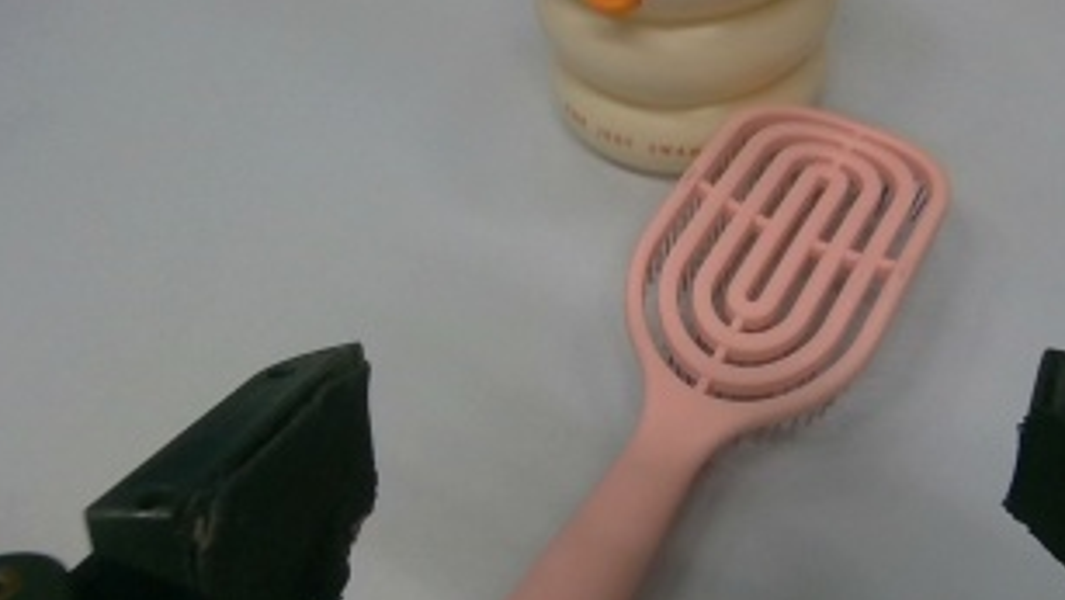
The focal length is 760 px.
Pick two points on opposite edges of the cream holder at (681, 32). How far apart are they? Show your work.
Physical size: about 9.0 cm
Edges: (553, 50), (820, 50)
Size in the image = 820 - 553 = 267 px
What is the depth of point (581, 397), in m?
0.234
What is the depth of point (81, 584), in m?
0.062
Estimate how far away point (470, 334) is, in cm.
24.9
